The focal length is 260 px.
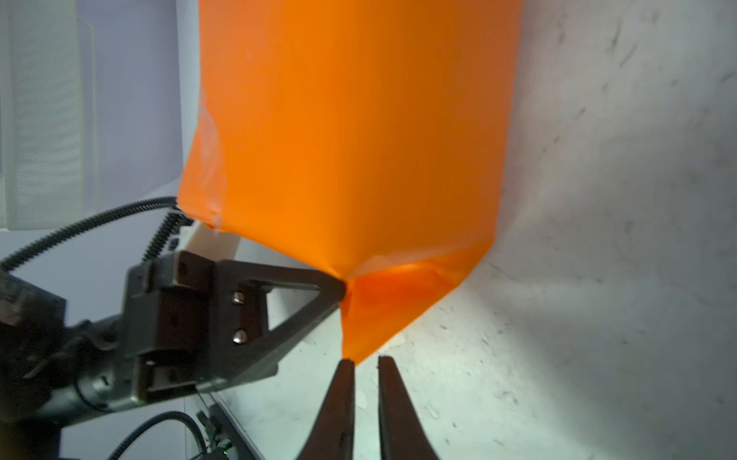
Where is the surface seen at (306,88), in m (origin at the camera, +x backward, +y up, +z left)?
(-0.056, 0.027, 0.012)

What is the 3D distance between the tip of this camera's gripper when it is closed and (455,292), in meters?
0.056

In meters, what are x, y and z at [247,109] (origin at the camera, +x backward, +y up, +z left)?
(-0.076, 0.031, 0.034)

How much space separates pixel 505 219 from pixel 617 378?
5.9cm

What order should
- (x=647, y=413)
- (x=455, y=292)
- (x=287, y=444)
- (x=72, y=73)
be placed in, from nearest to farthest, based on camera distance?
(x=647, y=413) < (x=455, y=292) < (x=287, y=444) < (x=72, y=73)

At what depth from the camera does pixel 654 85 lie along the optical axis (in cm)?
7.6

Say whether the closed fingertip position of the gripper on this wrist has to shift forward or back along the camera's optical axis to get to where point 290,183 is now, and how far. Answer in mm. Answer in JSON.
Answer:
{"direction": "back", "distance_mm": 32}

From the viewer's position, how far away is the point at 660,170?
0.076 meters

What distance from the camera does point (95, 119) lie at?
45.1cm

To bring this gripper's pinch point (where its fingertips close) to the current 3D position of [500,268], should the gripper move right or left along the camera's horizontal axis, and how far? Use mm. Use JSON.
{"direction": "right", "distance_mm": 58}

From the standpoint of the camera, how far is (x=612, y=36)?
0.268 feet

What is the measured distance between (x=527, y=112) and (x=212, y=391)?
19.5 cm

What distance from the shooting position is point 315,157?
0.056 metres

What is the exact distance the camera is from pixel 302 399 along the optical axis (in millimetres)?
222

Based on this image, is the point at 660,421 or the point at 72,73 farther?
the point at 72,73

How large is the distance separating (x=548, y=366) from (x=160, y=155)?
0.657m

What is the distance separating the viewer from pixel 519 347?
10.5 centimetres

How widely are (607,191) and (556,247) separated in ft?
0.075

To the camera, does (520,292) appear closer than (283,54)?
No

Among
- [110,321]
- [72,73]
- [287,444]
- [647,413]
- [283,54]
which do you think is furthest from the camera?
[72,73]

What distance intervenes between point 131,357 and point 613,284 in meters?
0.197

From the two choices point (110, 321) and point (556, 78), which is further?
point (110, 321)

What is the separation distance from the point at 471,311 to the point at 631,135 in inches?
3.19

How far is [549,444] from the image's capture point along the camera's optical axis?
98 millimetres

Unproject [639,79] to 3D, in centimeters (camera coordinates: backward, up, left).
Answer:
(-7.8, 4.1, -8.3)

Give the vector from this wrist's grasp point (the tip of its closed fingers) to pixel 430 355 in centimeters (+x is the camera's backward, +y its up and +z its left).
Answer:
(-3.9, -1.4, -3.5)

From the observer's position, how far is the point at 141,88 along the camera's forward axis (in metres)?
0.499
